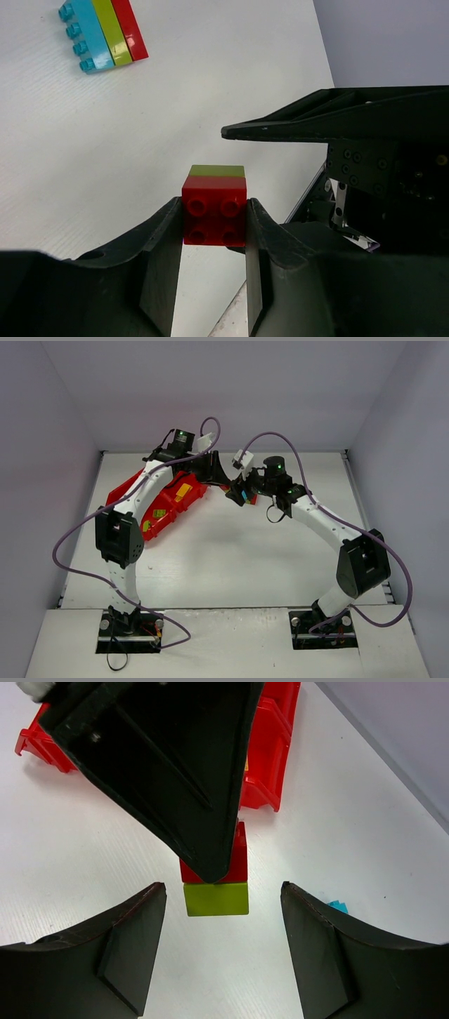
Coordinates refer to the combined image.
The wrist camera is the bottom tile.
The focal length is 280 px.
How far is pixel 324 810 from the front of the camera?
395mm

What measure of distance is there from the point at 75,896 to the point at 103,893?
0.111 ft

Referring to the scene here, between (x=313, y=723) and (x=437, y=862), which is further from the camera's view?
(x=313, y=723)

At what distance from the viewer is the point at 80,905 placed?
33.2 centimetres

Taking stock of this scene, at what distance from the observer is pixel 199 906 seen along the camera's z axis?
138 millimetres

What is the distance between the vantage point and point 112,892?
0.34 meters

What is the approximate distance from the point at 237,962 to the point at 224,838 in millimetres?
249

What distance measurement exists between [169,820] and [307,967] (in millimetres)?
76

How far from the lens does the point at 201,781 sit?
0.10 m

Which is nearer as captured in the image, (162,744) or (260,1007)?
(162,744)

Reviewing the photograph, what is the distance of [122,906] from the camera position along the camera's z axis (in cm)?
10.6

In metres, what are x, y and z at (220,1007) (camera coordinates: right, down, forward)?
(-0.002, 0.176, 0.306)

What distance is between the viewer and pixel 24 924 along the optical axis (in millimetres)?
321

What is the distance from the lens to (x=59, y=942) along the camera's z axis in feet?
0.23

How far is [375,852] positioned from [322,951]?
13.56 inches

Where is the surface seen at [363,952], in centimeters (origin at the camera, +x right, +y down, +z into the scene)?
(3.1, 2.3, 6.1)

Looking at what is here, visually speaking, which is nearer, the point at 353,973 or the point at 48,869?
the point at 353,973

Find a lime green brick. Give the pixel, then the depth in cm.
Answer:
(216, 898), 13.5 cm
